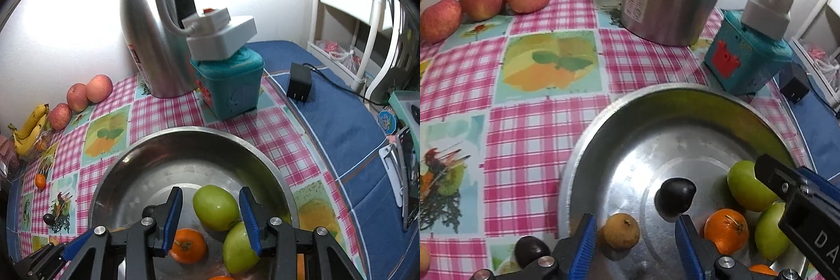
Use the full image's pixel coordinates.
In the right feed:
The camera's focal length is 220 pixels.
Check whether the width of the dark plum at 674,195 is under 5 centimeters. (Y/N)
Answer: Y
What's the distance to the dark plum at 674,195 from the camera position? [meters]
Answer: approximately 0.165 meters
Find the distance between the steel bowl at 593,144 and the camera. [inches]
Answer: approximately 6.3 inches
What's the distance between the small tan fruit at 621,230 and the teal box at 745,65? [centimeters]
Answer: approximately 21.0 centimeters
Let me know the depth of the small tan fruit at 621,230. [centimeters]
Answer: approximately 14.6 centimeters
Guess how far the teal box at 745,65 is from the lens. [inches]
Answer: approximately 8.1 inches
